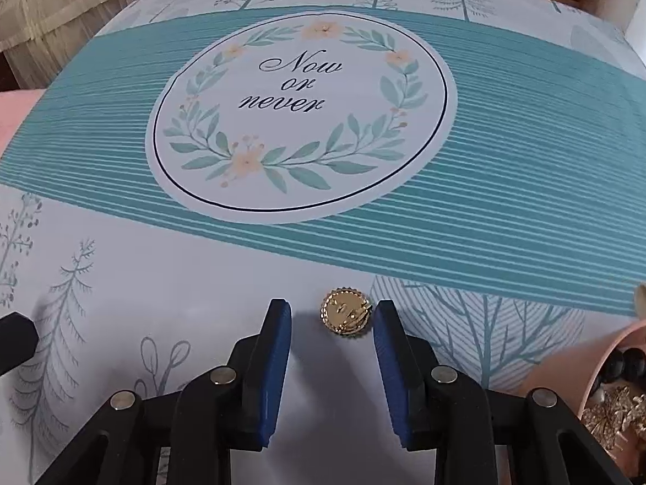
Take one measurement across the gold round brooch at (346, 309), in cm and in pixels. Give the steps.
Real span ≈ 1.9 cm
Opposite edges: (338, 334), (353, 288)
Span in the image = sqrt((353 - 338)^2 + (334 - 288)^2) = 48 px
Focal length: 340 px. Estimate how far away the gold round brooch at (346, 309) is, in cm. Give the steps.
Distance = focal length * real span / span in the image = 340 * 1.9 / 48 = 13.5 cm
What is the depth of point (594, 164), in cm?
15.3
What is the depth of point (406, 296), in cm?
13.3
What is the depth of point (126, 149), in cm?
19.4
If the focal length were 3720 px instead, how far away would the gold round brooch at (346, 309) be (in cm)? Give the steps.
Distance = focal length * real span / span in the image = 3720 * 1.9 / 48 = 147.2 cm
